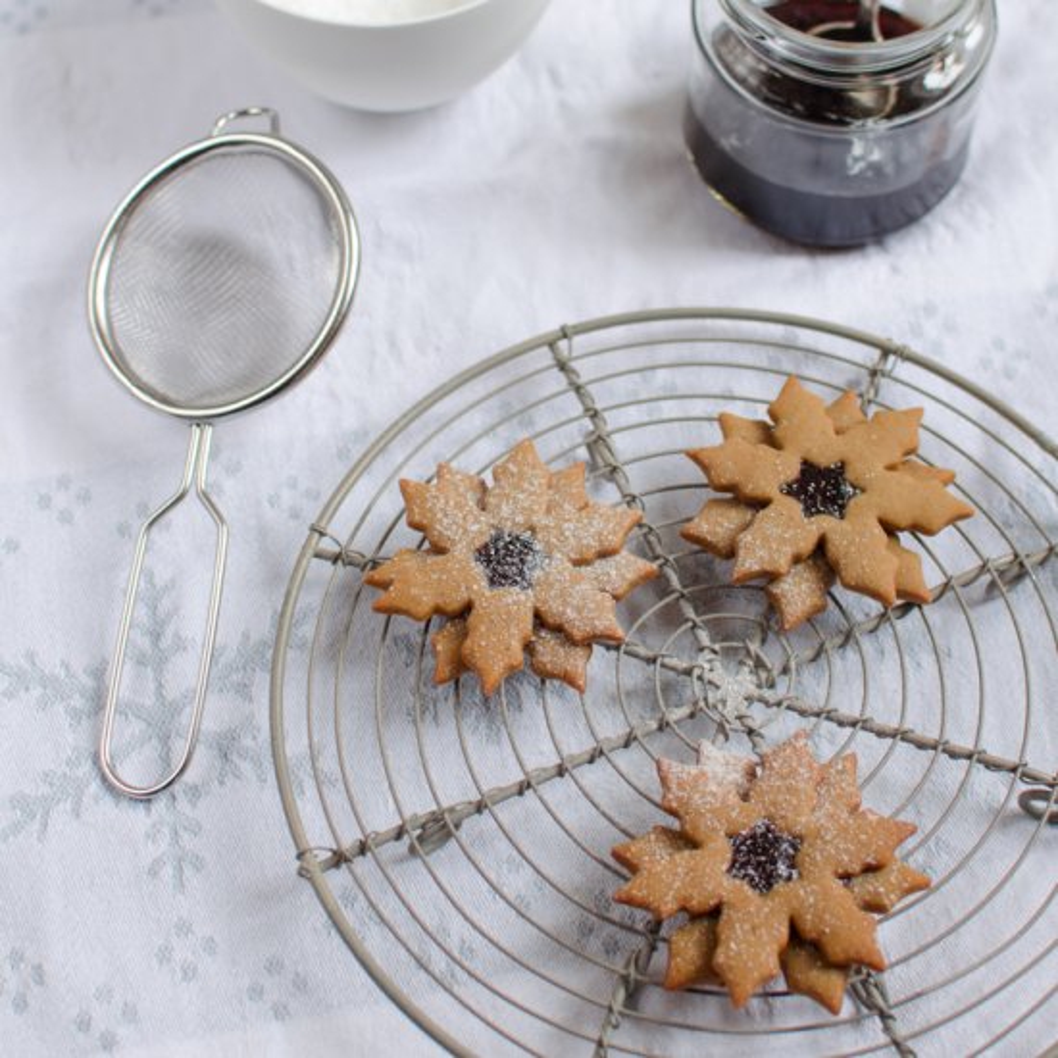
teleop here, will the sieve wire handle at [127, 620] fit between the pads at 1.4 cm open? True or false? False.
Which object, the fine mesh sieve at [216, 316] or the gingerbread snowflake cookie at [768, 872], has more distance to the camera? fine mesh sieve
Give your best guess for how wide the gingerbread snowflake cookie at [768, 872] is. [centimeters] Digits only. 7.2
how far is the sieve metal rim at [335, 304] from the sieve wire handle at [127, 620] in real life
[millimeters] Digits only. 100
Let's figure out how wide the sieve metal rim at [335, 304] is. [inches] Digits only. 3.1
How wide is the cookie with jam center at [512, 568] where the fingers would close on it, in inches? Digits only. 2.7
